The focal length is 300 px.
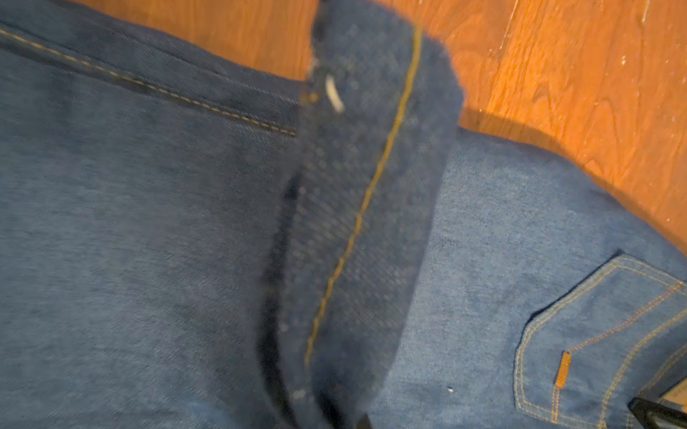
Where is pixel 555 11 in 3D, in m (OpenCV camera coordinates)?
(0.136, -0.121, 0.203)

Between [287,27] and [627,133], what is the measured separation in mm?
269

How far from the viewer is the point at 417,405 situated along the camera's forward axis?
0.207 meters

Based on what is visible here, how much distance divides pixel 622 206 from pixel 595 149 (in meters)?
0.049

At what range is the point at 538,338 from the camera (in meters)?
0.232

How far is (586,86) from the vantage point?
0.731 feet

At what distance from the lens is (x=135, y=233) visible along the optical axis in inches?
5.38

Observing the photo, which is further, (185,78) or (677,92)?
(677,92)

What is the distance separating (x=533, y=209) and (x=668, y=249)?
0.169 meters

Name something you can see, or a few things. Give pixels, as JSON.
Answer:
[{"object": "hem", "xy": [361, 197]}]

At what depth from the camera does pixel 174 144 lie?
0.141m

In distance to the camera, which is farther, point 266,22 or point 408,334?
point 408,334

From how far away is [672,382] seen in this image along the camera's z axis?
0.289 m

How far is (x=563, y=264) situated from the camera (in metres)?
0.225

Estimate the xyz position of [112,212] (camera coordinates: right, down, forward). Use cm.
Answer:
(-10.5, 0.0, 13.3)

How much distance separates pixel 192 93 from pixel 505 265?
8.38 inches

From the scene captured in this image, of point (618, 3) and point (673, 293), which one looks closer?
point (618, 3)

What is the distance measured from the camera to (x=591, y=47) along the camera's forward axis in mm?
218
